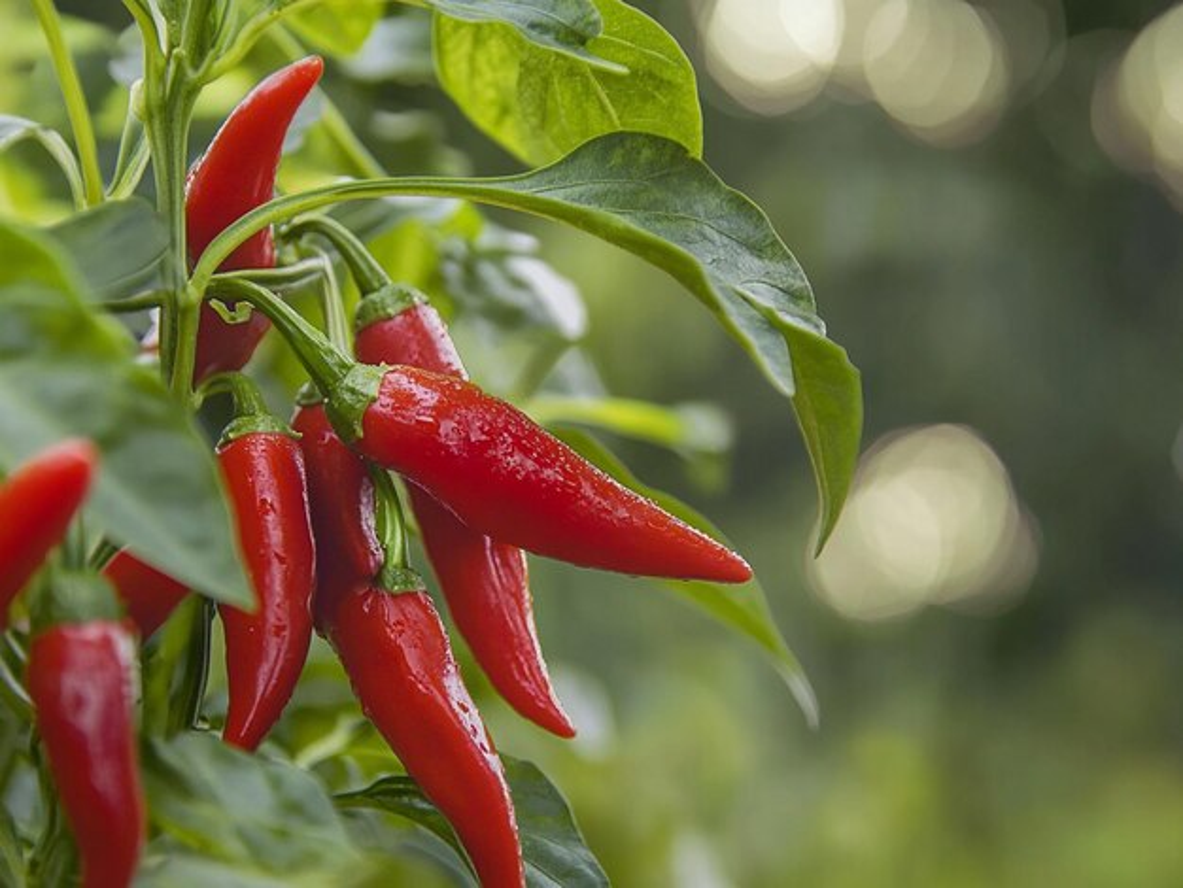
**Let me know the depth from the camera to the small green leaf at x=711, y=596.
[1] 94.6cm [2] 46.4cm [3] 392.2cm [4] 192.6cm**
[2]

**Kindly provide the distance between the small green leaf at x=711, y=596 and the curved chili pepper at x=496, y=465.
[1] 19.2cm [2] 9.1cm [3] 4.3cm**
[2]

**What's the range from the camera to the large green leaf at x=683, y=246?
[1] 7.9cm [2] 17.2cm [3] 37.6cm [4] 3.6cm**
[3]

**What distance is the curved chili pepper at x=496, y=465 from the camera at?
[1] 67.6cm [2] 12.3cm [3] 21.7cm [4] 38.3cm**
[4]

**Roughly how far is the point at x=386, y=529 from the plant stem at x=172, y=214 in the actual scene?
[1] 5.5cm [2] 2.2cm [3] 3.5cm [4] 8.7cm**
[1]

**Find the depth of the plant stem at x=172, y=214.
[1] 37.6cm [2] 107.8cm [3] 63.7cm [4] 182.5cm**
[1]

